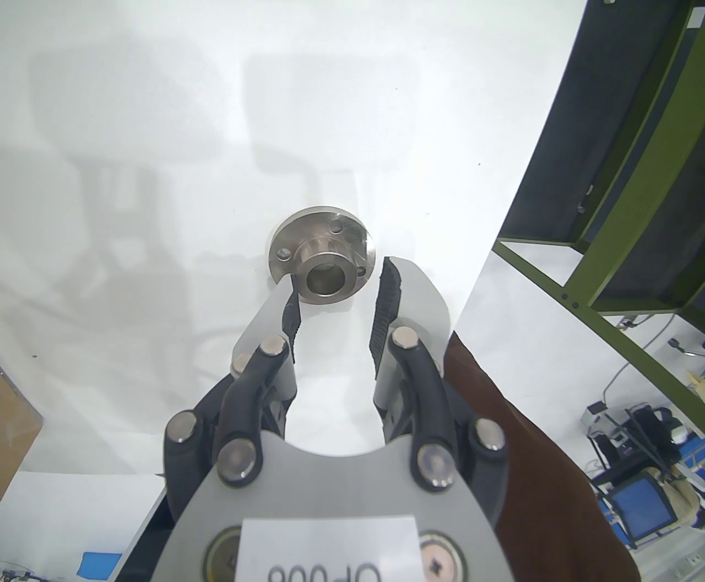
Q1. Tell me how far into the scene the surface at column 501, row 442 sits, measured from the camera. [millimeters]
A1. roughly 64 millimeters

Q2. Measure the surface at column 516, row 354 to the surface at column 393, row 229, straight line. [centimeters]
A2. roughly 150.8 centimeters

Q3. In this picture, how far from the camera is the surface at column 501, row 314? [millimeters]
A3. roughly 1122 millimeters

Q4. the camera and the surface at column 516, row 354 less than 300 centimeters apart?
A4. yes

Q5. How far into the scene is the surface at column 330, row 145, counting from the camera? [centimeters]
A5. roughly 11.1 centimeters

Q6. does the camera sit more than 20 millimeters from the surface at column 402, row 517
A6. yes

